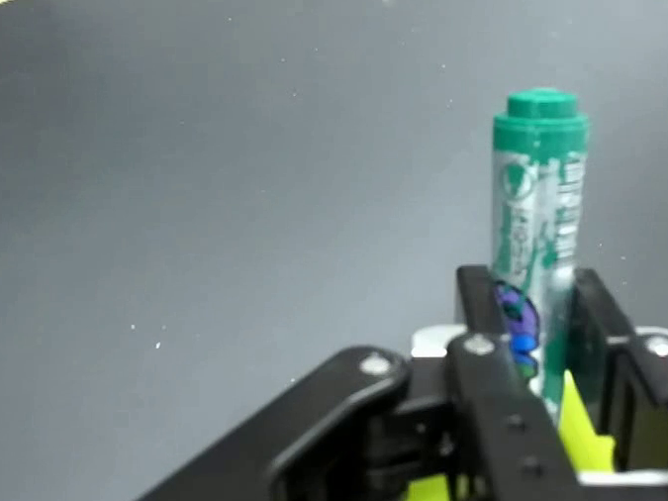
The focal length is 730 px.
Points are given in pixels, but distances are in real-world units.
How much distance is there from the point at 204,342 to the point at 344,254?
79 millimetres

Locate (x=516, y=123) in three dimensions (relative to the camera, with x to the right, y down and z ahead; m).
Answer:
(0.038, -0.027, 0.150)

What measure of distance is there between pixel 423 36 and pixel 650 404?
0.396 m

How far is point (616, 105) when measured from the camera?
47.1 cm

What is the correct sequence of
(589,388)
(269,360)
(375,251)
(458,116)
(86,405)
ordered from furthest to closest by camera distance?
(458,116) → (375,251) → (269,360) → (86,405) → (589,388)

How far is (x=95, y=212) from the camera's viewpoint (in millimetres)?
330

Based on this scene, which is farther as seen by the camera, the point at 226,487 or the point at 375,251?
the point at 375,251

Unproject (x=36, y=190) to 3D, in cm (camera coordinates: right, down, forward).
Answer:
(-12.9, -2.6, 33.1)

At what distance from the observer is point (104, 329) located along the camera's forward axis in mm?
296

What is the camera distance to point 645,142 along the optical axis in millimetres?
453

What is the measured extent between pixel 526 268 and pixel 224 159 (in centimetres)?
23.7

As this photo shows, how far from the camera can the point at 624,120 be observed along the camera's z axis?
18.20 inches

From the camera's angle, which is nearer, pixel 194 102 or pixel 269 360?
pixel 269 360

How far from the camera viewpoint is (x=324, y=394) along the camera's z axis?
0.113 meters

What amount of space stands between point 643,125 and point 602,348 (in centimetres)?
37.7

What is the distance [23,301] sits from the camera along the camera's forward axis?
29.6cm

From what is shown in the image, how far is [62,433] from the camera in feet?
0.879

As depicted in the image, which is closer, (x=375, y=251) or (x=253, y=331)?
(x=253, y=331)

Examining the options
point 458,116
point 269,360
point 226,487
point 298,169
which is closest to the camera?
point 226,487

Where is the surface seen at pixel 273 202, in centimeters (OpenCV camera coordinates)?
(-2.9, -2.3, 35.5)

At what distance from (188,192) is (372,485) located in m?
0.246

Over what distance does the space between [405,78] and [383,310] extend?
0.173 m

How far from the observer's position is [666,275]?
1.246 feet
